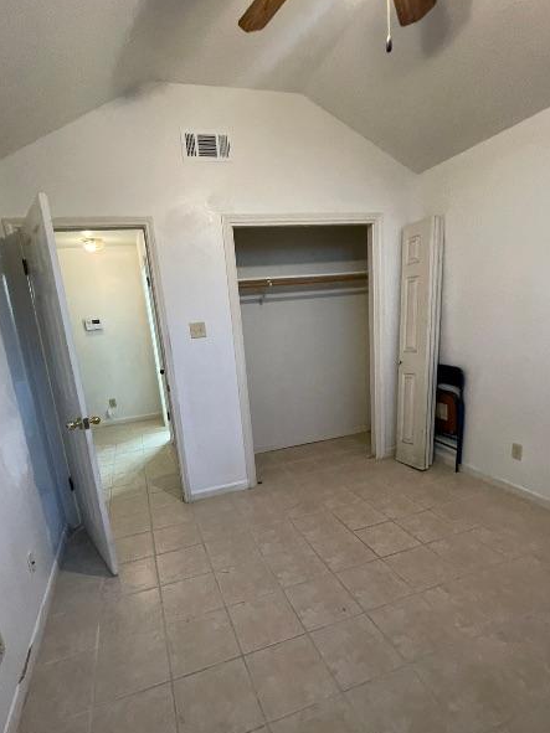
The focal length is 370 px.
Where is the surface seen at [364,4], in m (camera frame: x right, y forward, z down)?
(0.43, 2.03, -1.75)

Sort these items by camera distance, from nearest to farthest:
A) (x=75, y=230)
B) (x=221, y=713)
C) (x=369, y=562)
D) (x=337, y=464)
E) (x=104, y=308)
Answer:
1. (x=221, y=713)
2. (x=369, y=562)
3. (x=75, y=230)
4. (x=337, y=464)
5. (x=104, y=308)

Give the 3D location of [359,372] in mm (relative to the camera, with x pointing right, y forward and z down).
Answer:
(887, 3968, 102)

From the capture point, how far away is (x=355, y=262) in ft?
12.4

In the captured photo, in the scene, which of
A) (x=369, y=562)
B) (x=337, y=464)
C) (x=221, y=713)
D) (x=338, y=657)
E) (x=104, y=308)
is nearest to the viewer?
(x=221, y=713)

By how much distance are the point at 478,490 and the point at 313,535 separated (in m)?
1.31

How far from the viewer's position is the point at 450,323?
301 cm

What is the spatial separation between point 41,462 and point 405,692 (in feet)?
7.19

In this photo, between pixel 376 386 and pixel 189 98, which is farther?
pixel 376 386

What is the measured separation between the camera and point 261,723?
116 cm

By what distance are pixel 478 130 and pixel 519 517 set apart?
2.45 meters

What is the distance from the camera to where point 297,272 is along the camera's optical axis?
11.7 ft

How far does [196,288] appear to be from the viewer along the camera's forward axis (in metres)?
2.61

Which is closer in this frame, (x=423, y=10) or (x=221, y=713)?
(x=221, y=713)

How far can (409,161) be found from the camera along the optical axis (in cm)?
305

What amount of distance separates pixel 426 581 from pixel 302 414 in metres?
2.12

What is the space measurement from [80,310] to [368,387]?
377 cm

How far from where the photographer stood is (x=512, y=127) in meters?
2.46

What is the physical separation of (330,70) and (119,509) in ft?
10.9

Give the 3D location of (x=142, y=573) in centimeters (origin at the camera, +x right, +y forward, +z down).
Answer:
(-77, 196, 121)

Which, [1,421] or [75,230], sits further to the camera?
[75,230]

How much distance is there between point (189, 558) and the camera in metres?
2.07

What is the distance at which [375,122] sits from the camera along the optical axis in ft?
9.12
